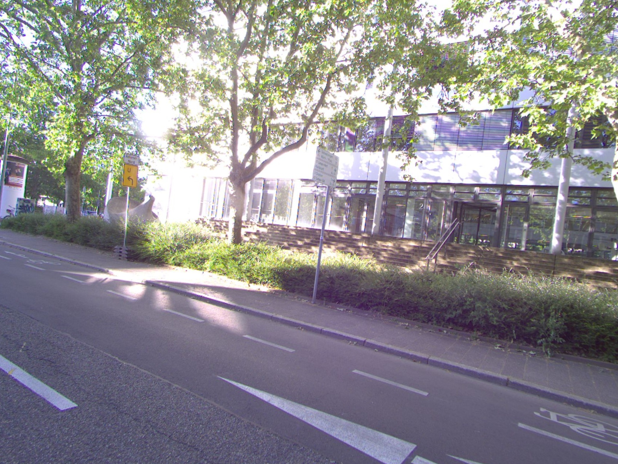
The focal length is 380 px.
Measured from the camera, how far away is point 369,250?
16.7 m

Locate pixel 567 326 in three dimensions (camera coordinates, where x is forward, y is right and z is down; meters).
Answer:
(6.66, 4.60, 1.62)

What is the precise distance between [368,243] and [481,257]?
4933 millimetres

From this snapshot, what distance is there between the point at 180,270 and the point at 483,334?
349 inches

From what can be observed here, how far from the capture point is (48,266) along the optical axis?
10635 mm

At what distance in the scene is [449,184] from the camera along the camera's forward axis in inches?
813

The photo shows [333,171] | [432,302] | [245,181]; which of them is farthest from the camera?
[245,181]

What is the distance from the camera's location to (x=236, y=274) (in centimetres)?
1083

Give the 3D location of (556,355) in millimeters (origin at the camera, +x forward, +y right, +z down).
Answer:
(6613, 4382, 2105)

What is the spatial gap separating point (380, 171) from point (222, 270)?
1013 cm

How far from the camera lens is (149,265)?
1266cm

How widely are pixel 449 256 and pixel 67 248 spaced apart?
15135 millimetres

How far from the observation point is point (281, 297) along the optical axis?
9583 mm

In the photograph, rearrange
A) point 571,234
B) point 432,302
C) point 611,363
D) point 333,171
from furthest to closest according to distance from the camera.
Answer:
point 571,234, point 333,171, point 432,302, point 611,363

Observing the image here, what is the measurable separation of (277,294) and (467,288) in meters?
4.64

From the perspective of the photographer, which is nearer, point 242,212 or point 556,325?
point 556,325

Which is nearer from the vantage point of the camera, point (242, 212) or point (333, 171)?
point (333, 171)

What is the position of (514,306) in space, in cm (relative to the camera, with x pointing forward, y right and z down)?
(747, 409, 143)

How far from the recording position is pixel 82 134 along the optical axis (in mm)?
17293

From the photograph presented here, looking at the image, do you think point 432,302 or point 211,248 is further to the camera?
point 211,248

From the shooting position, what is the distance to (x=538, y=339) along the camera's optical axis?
689cm

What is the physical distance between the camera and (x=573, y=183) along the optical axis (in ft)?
57.1

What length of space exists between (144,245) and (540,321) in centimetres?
1180
